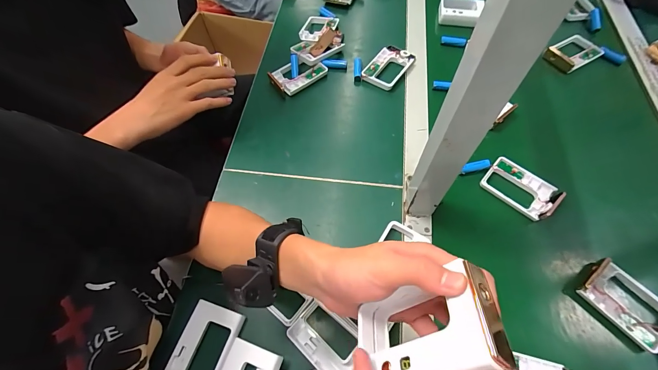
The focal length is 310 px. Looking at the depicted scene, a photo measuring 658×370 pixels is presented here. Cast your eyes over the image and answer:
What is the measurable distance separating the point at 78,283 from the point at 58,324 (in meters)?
0.031

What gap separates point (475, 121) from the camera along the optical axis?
0.275 m

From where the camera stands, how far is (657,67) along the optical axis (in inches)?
24.07

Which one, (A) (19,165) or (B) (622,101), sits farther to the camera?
(B) (622,101)

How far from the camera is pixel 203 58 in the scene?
50.7 cm

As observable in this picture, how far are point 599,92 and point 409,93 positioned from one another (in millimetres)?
365

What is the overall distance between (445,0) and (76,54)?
0.734 metres

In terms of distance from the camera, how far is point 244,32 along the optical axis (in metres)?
1.309

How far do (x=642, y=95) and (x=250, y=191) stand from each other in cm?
73.6

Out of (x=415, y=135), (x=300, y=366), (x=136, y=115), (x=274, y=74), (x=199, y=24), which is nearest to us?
(x=300, y=366)

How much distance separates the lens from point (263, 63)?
0.634m

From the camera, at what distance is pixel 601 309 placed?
1.293 feet

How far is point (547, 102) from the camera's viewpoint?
58.1 centimetres

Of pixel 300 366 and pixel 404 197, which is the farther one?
pixel 404 197

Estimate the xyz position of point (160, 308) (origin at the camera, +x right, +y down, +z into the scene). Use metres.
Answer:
(-0.214, 0.157, 0.391)

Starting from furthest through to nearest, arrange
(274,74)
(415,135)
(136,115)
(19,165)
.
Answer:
(274,74), (415,135), (136,115), (19,165)

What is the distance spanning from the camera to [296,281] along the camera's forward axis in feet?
0.909

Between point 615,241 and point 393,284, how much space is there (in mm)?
446

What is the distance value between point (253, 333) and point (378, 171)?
11.68 inches

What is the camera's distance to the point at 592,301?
0.401 meters

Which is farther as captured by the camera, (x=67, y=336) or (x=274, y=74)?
(x=274, y=74)

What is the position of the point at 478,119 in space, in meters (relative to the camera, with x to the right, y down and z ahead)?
(0.133, -0.058, 0.272)

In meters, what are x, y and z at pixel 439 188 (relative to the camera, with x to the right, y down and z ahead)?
(0.140, 0.005, 0.389)
